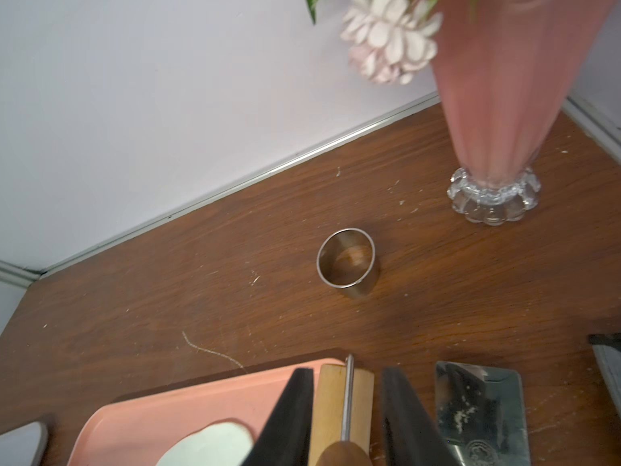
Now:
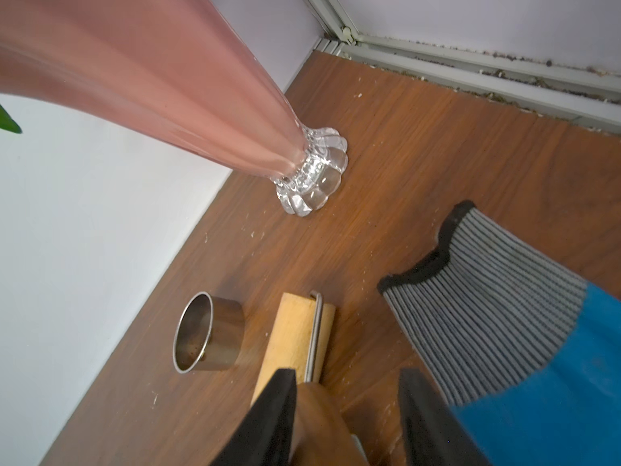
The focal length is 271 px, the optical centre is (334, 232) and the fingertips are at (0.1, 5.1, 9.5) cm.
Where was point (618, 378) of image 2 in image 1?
out of view
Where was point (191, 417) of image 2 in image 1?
[303, 314]
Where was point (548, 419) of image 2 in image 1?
out of view
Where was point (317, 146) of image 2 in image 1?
[522, 179]
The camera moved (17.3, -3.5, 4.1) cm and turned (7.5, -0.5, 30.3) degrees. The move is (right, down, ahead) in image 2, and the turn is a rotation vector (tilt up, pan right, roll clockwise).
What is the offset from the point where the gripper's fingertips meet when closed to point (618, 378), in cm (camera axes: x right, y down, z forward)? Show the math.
In image 1: out of view, so can't triangulate
Depth by eye ~ 9.3 cm
Right of the camera ~ 9.8 cm
Down from the camera ~ 4.7 cm
From the fingertips = (right, down, depth) - fingertips = (9.8, 4.7, 9.3) - (0.1, 5.1, 9.5) = (9.7, -0.4, -0.2) cm
Between the fingers? no
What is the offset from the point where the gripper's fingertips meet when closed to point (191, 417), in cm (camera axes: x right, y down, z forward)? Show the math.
In image 1: (303, 314)
Lens distortion: small
With the camera's turn undone = (303, 314) rotated by (-7.5, 0.5, -30.3) degrees = (361, 357)
Shift in x = 361 - 191 = 170 px
Pixels from centre = 361 - 334 = 27 px
Depth = (focal length * move right - pixels from centre * move ahead) / shift = (271 * 17.3 - 27 * 4.1) / 170 = (4688.3 - 110.7) / 170 = 4577.6 / 170 = 26.9 cm
Right of the camera ~ -14.4 cm
Down from the camera ~ 17.2 cm
From the fingertips = (right, down, depth) - fingertips = (-14.4, 17.2, 26.9) - (0.1, 5.1, 9.5) = (-14.5, 12.1, 17.4) cm
Between the fingers? no
